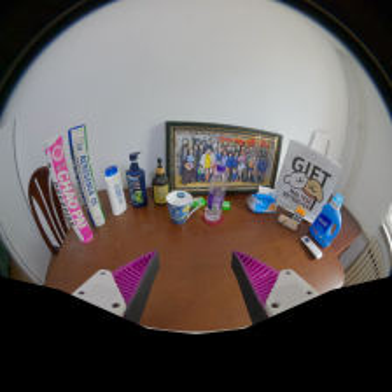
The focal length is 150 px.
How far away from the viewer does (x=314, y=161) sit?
1.725 ft

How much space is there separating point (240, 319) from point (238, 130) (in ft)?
2.36

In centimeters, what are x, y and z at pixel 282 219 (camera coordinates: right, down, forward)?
(39.1, 11.2, 61.4)

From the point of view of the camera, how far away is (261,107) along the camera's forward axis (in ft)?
2.10

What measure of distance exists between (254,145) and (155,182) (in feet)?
1.66

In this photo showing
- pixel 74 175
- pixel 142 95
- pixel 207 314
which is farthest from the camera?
pixel 74 175

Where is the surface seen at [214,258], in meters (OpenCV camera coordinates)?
(0.056, 0.202, 0.461)

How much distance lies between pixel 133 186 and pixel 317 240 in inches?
33.09

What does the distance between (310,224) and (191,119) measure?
0.78m

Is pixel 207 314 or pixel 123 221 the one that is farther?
pixel 123 221

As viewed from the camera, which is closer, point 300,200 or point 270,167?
point 300,200

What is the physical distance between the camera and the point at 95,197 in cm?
46.2

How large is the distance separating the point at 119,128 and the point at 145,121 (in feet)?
0.42

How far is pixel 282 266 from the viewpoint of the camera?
16.83 inches

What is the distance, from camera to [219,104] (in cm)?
61.1

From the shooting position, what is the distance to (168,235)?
0.53 metres

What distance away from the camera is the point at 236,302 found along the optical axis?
333mm

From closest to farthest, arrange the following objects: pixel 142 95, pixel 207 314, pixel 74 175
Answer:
pixel 207 314, pixel 142 95, pixel 74 175

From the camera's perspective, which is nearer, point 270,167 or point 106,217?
point 106,217

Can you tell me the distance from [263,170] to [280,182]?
0.410 ft

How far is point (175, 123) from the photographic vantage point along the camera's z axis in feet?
1.89

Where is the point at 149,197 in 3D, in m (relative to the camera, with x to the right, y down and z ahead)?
(-0.227, 0.008, 0.710)

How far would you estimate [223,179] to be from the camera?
0.49m
